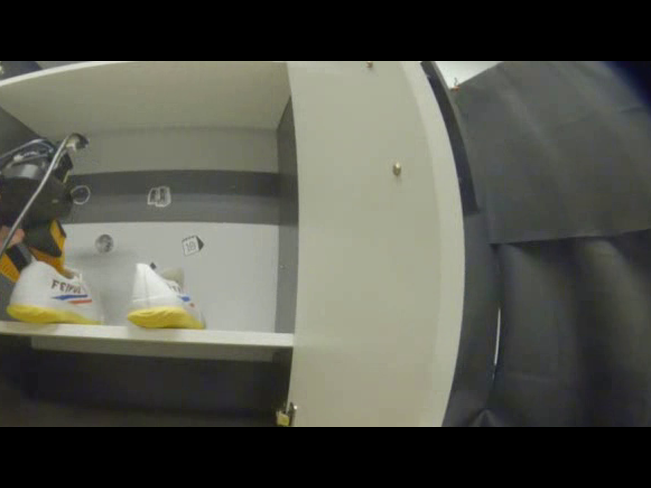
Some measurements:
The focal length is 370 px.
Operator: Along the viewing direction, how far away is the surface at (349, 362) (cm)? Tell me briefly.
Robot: 25 cm, roughly.
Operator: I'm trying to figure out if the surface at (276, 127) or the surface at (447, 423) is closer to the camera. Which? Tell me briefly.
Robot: Going with the surface at (276, 127).
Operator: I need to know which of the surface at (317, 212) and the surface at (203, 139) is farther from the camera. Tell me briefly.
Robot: Looks like the surface at (203, 139).
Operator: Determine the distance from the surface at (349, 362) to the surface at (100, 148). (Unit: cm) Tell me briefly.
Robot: Somewhere around 67 cm.
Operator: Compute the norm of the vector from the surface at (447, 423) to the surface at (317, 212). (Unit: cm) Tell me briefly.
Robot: Best guess: 96 cm.
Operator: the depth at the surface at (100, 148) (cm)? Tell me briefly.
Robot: It's about 61 cm away.
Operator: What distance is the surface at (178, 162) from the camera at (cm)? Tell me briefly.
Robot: The depth is 65 cm.
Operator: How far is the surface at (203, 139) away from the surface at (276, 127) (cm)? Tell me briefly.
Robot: roughly 15 cm
